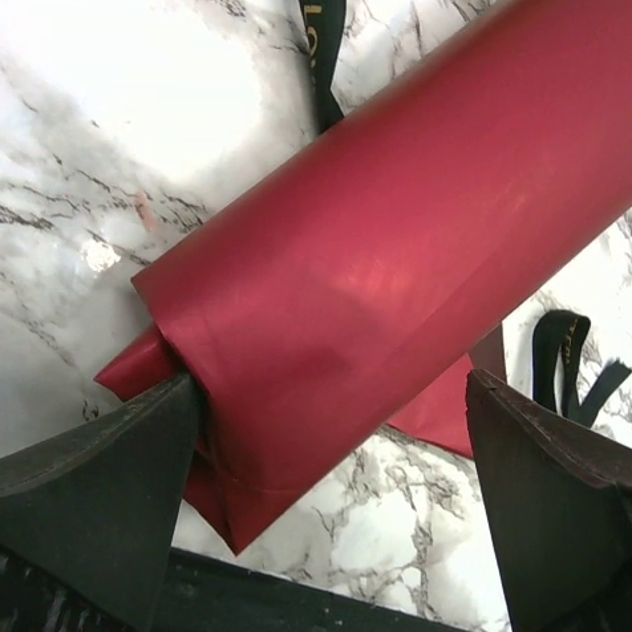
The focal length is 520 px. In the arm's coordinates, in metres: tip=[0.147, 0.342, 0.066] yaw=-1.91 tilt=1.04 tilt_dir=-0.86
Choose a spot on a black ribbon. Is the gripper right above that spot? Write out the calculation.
Black ribbon: pixel (562, 329)
Spot straight below the gripper: (319, 383)
Error right in the image ≈ 0.214 m
Error up in the image ≈ 0.006 m
Image right, in the arm's axes = (cos(yaw), sin(yaw)) = (cos(-1.91), sin(-1.91)) = (-0.333, -0.943)
Image up, in the arm's axes = (-sin(yaw), cos(yaw)) = (0.943, -0.333)
Move = error right × image right + error up × image up = 0.214 × (-0.333, -0.943) + 0.006 × (0.943, -0.333) = (-0.066, -0.204) m
Goal = tip + move = (0.147, 0.342) + (-0.066, -0.204) = (0.081, 0.138) m
Length of the move = √((-0.066)² + (-0.204)²) = 0.214 m
Lined up (within 0.02 m)? 0.214 ≥ 0.02, so no
